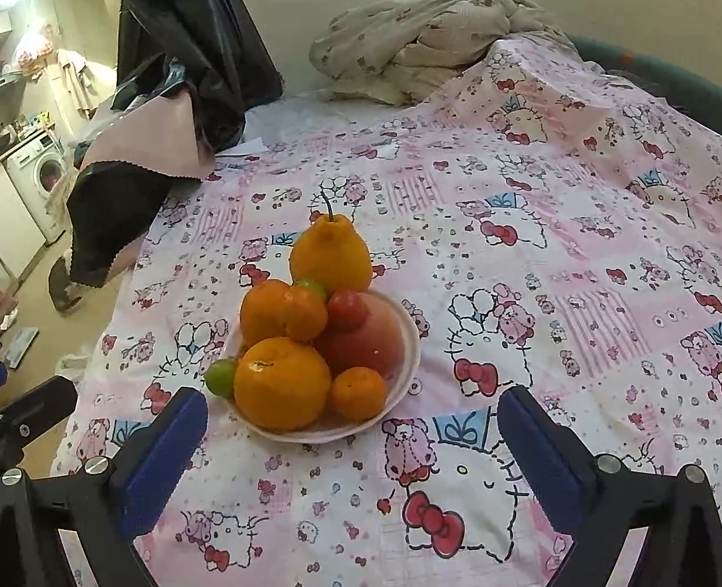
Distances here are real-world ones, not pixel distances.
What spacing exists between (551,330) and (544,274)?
0.081 metres

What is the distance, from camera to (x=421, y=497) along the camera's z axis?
241mm

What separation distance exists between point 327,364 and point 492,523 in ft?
0.627

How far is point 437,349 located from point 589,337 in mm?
161

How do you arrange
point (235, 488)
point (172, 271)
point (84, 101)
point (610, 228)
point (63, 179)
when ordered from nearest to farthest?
1. point (235, 488)
2. point (610, 228)
3. point (172, 271)
4. point (63, 179)
5. point (84, 101)

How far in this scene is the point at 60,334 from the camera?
1.159m

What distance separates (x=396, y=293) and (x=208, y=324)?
227 millimetres

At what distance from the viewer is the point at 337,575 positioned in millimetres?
198

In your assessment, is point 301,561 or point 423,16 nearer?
point 301,561

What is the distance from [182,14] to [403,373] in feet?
3.374

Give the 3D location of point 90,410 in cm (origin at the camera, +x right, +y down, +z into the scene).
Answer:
(-32.4, 14.3, 31.8)

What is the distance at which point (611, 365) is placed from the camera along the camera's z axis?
27.5cm

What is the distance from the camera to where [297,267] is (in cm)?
34.5

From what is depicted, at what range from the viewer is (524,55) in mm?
655

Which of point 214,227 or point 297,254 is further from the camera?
point 214,227

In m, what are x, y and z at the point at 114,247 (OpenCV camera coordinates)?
(-0.443, -0.082, 0.526)

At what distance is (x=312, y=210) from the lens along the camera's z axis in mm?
571

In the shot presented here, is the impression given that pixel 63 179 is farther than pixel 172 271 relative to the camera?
Yes

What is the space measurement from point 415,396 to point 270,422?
13.1 cm

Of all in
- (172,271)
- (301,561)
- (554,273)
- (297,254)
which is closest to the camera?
(301,561)

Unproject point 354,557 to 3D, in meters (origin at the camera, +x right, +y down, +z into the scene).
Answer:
(-0.004, 0.195, 0.210)

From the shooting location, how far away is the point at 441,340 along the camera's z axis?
34.8cm

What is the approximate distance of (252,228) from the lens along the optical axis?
0.558m
